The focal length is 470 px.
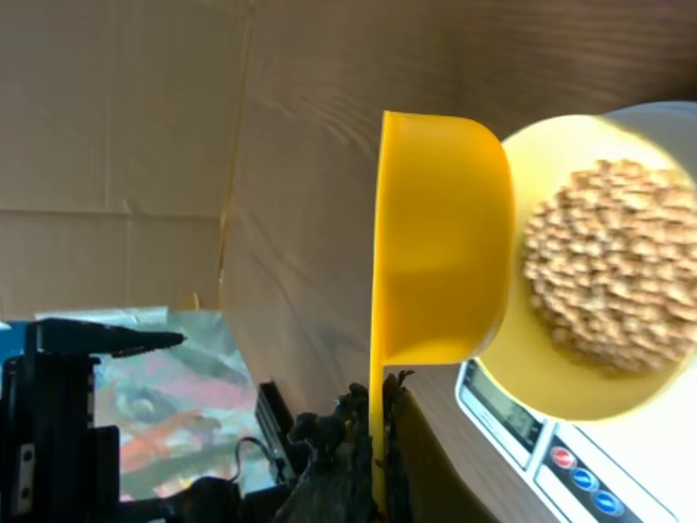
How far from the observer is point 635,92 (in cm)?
23.5

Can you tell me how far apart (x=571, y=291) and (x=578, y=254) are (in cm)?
1.7

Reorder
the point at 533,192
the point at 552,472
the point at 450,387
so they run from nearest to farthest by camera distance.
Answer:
the point at 533,192 < the point at 552,472 < the point at 450,387

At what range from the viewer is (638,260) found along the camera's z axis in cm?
18.8

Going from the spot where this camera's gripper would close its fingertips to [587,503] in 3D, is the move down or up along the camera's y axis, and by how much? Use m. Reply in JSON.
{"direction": "down", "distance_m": 0.092}

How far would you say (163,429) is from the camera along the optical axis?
1.125 m

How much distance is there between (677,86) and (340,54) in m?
0.377

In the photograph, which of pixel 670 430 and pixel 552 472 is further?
pixel 552 472

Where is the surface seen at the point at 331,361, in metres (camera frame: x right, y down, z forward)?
(-0.019, 0.114, 0.543)

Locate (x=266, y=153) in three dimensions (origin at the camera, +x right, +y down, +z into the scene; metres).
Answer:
(-0.129, -0.170, 0.745)

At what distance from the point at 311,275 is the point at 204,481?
26.1 cm

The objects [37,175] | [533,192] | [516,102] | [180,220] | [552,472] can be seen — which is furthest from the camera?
[180,220]

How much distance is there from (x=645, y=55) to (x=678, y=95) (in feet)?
0.095

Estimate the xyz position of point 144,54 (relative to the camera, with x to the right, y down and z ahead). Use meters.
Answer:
(-0.335, -0.340, 0.777)

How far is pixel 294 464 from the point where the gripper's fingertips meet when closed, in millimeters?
544

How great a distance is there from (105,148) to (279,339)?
455 mm

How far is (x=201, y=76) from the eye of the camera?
0.828 m

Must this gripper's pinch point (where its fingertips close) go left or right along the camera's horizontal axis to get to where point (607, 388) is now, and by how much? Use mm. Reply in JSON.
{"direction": "right", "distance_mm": 103}

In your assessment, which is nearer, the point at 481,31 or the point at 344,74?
the point at 481,31

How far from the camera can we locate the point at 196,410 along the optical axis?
114.6 cm

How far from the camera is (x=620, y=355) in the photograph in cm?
19.5

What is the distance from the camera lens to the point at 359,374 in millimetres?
488

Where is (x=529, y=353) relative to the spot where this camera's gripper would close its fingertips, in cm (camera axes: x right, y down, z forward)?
(8.2, 0.9, 12.2)

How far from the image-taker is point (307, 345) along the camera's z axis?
607 millimetres

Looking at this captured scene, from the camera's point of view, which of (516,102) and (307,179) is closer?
(516,102)

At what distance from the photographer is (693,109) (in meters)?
0.185

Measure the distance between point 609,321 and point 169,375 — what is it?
1.048m
